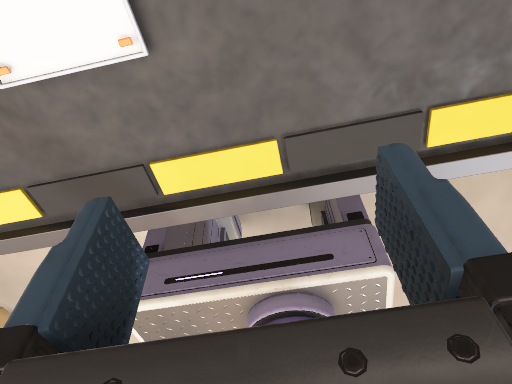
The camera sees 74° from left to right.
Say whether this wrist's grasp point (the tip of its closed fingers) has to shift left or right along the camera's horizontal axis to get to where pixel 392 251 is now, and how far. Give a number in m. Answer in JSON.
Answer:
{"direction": "right", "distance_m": 0.050}

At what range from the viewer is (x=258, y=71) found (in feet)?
1.632

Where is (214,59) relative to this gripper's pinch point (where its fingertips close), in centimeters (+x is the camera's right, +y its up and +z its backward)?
(-5.6, 19.5, -35.4)

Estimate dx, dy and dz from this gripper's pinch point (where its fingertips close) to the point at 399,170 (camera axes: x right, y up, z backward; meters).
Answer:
(0.045, 0.014, 0.028)

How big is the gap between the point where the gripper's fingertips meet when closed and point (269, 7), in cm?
40.0

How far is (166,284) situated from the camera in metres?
0.720

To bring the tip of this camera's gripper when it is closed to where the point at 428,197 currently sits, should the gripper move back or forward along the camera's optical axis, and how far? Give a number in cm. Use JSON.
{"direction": "back", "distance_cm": 4.0}

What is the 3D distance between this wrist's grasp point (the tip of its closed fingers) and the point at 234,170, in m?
0.469

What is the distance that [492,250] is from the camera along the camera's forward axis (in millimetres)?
75

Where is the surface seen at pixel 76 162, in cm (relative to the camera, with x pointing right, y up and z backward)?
(-30.9, 5.1, -59.0)

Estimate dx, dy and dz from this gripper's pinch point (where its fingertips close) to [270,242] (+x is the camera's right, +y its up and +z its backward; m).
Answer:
(0.034, -0.104, -0.623)

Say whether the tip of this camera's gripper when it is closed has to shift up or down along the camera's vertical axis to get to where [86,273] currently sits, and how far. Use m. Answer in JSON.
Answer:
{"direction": "down", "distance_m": 0.017}

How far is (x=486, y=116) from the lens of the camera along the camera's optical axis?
0.542m

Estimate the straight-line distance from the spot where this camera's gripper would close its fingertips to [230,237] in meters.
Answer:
1.545

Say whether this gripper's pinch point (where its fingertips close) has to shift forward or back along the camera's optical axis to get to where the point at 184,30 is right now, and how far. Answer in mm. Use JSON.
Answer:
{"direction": "forward", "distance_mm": 329}

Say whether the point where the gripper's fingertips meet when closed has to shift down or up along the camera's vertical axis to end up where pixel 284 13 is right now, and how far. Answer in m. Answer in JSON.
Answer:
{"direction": "up", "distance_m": 0.242}

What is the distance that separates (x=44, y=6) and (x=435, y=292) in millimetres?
530

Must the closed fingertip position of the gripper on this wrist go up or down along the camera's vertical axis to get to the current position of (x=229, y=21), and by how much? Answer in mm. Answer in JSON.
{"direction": "up", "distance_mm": 233}

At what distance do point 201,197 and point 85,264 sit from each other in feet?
1.779

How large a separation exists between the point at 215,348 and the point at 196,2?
469 mm
